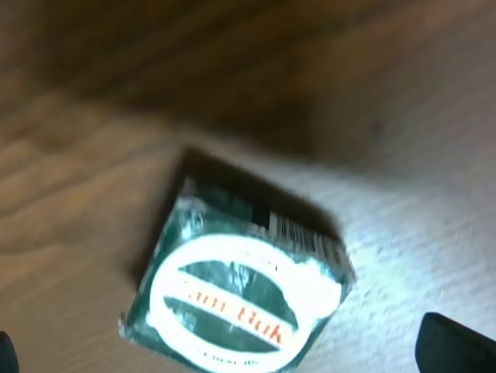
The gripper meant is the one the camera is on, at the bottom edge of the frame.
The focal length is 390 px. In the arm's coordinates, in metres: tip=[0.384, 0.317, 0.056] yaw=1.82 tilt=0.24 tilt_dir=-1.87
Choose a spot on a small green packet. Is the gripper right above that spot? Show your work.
Small green packet: pixel (235, 297)
Where the gripper would land: (230, 290)
Error right in the image ~ 0.001 m
Error up in the image ~ -0.002 m
Image right, in the arm's axes = (cos(yaw), sin(yaw)) = (cos(1.82), sin(1.82)) = (-0.247, 0.969)
Image up, in the arm's axes = (-sin(yaw), cos(yaw)) = (-0.969, -0.247)
Move = error right * image right + error up * image up = 0.001 * (-0.247, 0.969) + (-0.002) * (-0.969, -0.247) = (0.002, 0.001) m
Target = tip + move = (0.384, 0.317) + (0.002, 0.001) = (0.386, 0.318) m
Distance to move = sqrt(0.002**2 + 0.001**2) = 0.002 m
Lined up (within 0.02 m)? 0.002 < 0.02, so yes
